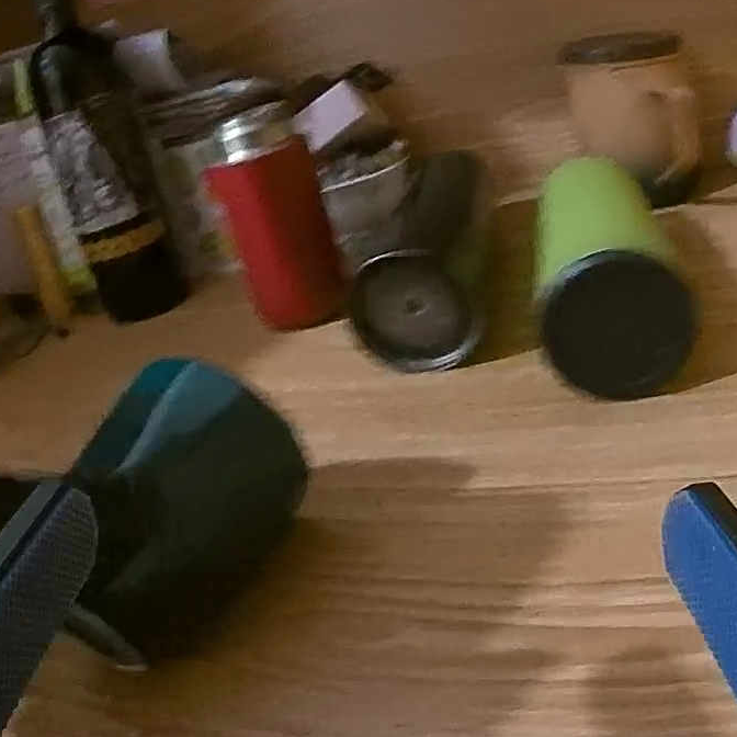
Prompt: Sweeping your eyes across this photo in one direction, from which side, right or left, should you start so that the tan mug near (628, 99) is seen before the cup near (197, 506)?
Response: right

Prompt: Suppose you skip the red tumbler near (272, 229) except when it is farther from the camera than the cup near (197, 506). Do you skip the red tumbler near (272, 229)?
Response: no

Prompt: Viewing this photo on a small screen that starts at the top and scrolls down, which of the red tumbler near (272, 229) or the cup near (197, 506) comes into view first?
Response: the red tumbler

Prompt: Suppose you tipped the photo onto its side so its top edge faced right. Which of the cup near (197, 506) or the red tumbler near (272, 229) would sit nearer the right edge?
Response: the red tumbler

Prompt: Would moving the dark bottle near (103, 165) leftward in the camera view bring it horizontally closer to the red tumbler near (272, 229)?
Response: no

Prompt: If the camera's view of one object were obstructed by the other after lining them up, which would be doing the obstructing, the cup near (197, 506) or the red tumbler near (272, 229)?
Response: the cup

